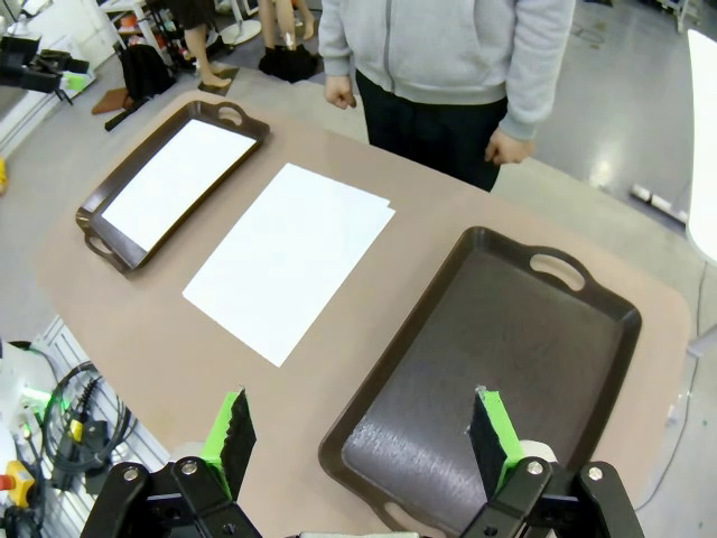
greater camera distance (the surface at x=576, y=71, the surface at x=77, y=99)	the surface at x=77, y=99
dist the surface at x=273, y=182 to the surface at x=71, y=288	45.5 cm
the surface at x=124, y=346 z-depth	57.2 cm
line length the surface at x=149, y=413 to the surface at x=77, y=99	398.1 cm
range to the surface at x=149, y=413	51.5 cm
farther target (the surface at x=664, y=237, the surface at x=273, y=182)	the surface at x=664, y=237
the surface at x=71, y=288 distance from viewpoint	64.5 cm
